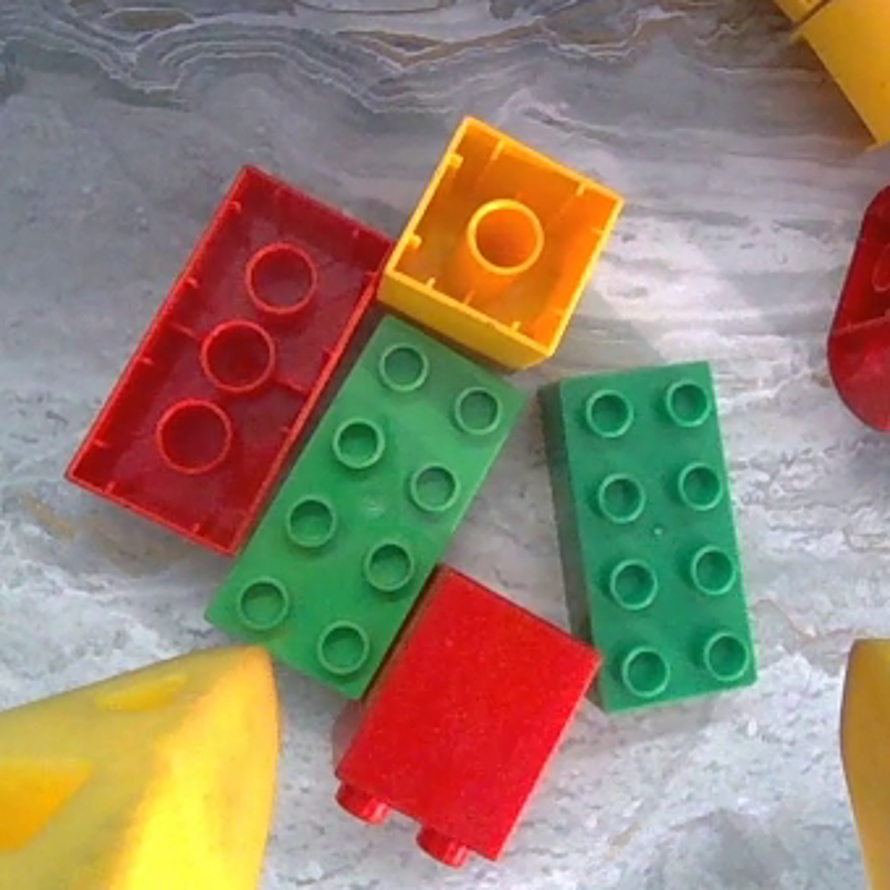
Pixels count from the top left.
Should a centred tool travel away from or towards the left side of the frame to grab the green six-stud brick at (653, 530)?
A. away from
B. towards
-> A. away from
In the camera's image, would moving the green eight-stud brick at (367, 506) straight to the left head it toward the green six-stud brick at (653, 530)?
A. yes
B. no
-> B. no
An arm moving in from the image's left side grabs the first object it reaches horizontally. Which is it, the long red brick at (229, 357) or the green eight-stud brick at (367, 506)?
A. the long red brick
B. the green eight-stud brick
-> A. the long red brick
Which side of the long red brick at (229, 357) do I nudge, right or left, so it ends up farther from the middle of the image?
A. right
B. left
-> A. right
